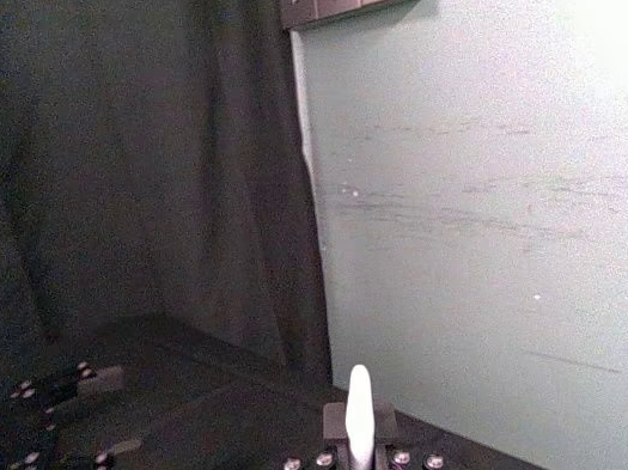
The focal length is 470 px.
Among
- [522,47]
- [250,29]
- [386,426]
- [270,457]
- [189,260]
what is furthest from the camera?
[189,260]

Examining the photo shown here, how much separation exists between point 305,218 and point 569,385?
51.4 cm

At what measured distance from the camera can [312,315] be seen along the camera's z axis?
36.75 inches

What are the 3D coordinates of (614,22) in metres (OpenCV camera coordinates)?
(0.351, -0.249, 0.540)

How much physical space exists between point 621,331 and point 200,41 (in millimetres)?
772

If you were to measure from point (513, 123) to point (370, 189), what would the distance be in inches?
10.59

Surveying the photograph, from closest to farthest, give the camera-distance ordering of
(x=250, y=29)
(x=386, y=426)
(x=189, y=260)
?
(x=386, y=426) → (x=250, y=29) → (x=189, y=260)

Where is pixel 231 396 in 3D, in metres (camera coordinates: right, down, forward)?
(-0.099, 0.194, 0.564)

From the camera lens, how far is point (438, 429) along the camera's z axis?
45.6cm

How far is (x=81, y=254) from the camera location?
771 millimetres

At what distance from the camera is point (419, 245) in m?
0.789

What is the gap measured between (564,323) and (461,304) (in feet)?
0.512

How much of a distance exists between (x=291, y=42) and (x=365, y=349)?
59.5cm

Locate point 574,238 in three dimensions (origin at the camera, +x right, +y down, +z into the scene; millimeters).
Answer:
(352, 5, 624)

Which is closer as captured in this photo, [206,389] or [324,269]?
[206,389]

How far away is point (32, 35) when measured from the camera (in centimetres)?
67.0

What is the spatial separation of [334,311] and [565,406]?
1.453ft

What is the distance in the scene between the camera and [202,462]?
1.517 ft

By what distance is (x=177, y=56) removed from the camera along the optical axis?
2.549 ft

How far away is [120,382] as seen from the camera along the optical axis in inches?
15.67

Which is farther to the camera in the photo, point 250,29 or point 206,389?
point 250,29

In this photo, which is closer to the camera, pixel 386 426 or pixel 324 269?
pixel 386 426

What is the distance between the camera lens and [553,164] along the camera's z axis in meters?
0.620
